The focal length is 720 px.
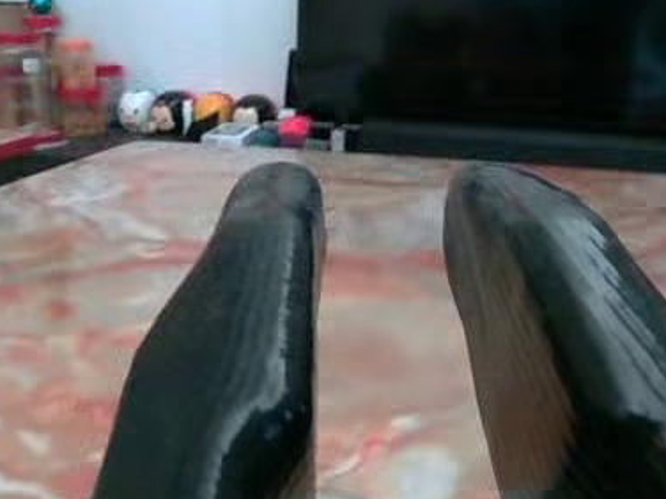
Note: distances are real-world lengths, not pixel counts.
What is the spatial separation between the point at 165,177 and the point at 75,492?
0.522m

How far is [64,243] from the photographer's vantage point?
0.551 metres

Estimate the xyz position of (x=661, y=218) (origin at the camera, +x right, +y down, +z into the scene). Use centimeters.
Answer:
(28.7, -2.8, 65.1)

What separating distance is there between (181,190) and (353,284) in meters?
0.293

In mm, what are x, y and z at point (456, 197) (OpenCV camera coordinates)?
(17, -7, 100)

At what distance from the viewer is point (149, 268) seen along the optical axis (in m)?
0.504

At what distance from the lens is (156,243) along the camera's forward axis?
555 mm

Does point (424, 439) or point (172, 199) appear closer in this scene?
point (424, 439)

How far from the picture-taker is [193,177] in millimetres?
761

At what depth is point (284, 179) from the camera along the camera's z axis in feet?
0.298

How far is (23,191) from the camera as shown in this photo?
0.698 metres

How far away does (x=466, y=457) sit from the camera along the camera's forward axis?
308 mm

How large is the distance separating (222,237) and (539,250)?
33 millimetres

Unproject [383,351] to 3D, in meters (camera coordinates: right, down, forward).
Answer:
(0.027, 0.055, 0.396)

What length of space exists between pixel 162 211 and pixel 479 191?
579mm

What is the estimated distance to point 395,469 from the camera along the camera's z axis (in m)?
0.297

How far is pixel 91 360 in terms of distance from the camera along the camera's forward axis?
1.222 feet

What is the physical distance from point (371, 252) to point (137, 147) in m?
0.482

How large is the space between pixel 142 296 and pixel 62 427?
149 millimetres
